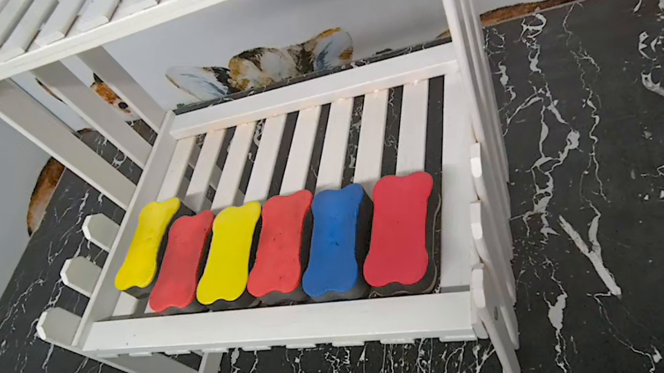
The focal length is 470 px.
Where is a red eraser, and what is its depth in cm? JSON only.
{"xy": [190, 231], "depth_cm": 33.0}
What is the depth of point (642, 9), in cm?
48.2
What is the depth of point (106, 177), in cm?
36.3
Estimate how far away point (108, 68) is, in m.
0.38
